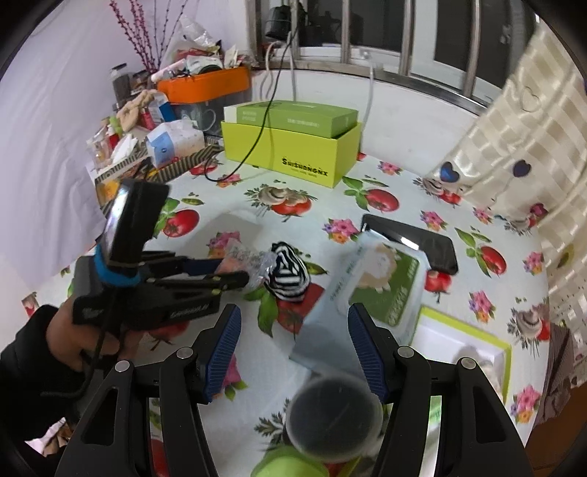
Is the spot at 200,229 further away from the camera than the spot at 375,301?
Yes
Is the spot at 214,426 at less than 40 centimetres from the camera?
Yes
What depth would a depth sensor at the camera report for the spot at 247,133? Answer in a sentence.
As far as I can tell, the spot at 247,133 is 39.9 centimetres from the camera.
